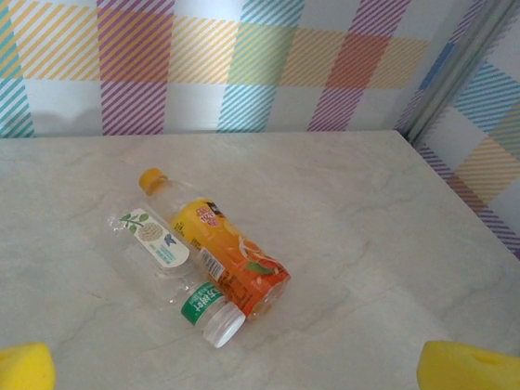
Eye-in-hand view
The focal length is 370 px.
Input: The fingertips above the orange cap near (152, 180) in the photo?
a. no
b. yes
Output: a
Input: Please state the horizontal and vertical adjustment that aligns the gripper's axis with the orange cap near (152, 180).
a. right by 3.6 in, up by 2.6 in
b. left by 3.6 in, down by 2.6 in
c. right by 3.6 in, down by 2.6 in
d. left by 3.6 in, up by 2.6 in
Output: b
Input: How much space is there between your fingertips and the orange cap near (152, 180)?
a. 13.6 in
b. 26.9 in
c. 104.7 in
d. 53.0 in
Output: a
